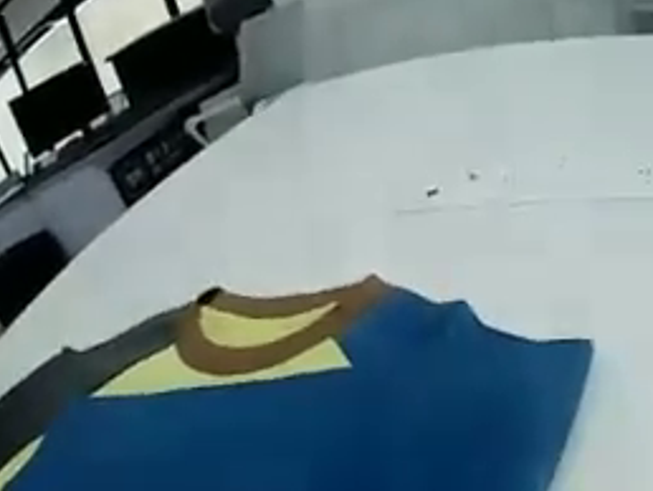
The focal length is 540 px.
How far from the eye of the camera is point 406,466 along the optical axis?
0.567ft

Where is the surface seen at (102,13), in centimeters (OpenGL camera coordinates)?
(-176.8, 180.8, -354.9)

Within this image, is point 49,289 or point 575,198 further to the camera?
point 49,289

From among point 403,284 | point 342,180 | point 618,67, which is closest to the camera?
point 403,284

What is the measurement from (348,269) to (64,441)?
20.4cm

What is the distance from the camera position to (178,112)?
2.238m

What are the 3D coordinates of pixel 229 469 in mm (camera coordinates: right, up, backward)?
(-45, -91, -210)

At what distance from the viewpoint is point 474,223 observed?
0.318m

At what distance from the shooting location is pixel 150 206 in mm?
682

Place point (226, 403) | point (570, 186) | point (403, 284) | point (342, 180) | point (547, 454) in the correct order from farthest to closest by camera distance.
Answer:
point (342, 180)
point (570, 186)
point (403, 284)
point (226, 403)
point (547, 454)

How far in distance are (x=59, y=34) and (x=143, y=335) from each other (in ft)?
14.542

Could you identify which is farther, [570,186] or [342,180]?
[342,180]

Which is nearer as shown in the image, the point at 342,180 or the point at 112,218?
the point at 342,180

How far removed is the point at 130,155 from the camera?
2.055 m

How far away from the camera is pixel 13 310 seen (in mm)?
2287

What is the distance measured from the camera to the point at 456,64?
784mm

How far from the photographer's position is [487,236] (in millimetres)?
300

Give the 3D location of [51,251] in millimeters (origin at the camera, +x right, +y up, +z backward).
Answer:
(-1267, 40, -2225)

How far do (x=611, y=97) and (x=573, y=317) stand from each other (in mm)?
351

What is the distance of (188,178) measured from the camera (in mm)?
717

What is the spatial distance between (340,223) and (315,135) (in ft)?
0.946

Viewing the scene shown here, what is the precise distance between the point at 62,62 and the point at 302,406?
460.1cm
